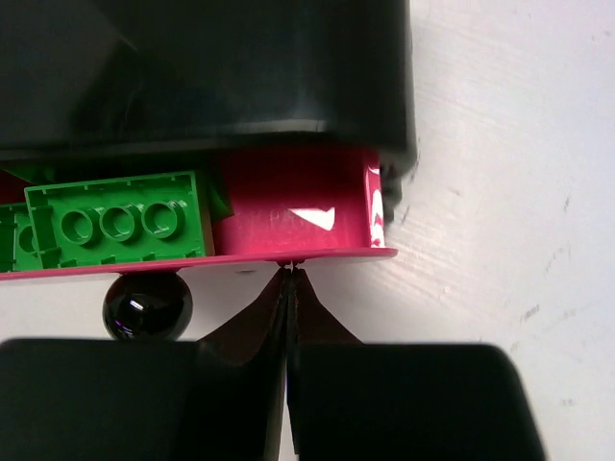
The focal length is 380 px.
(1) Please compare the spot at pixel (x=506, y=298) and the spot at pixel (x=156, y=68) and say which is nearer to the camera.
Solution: The spot at pixel (x=156, y=68).
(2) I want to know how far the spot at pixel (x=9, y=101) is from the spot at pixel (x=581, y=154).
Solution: ~323 mm.
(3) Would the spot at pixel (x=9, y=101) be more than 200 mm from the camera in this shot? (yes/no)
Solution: No.
